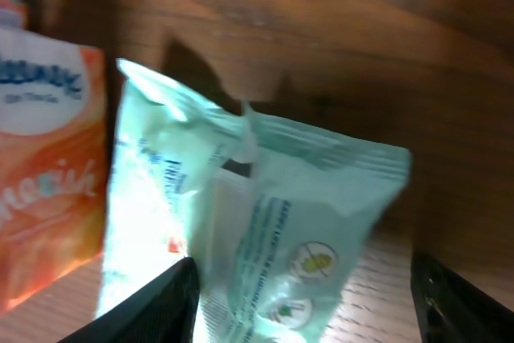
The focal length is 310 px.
jaw alignment to the teal tissue pack located at (284, 210) - left by 0.4 cm / up by 3.0 cm
